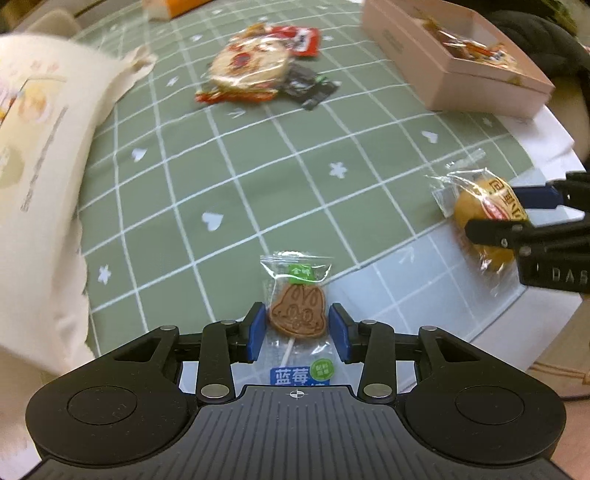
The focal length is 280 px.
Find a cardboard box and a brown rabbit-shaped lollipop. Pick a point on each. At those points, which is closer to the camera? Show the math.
Cardboard box: pixel (447, 82), depth ~ 19.2 cm
Brown rabbit-shaped lollipop: pixel (298, 314), depth ~ 14.7 cm
Compare the depths: 14.7 < 19.2
Closer: brown rabbit-shaped lollipop
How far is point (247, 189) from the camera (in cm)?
19.7
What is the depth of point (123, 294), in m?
0.170
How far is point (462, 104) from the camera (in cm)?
22.1
